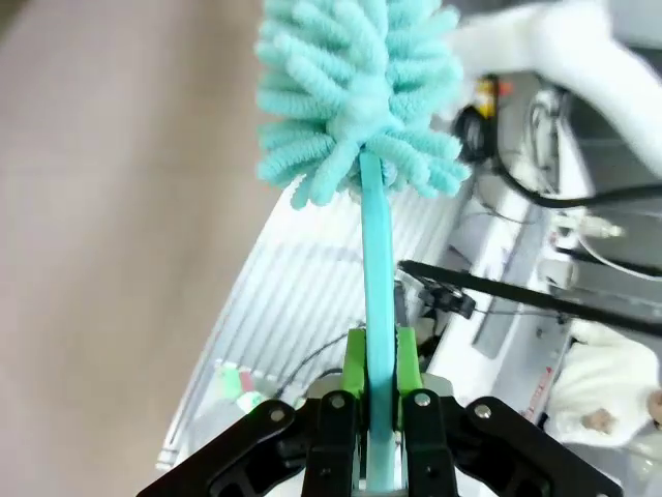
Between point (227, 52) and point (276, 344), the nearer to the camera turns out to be point (227, 52).
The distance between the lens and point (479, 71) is 59.0 cm.
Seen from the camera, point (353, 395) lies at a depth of 10.8 cm.
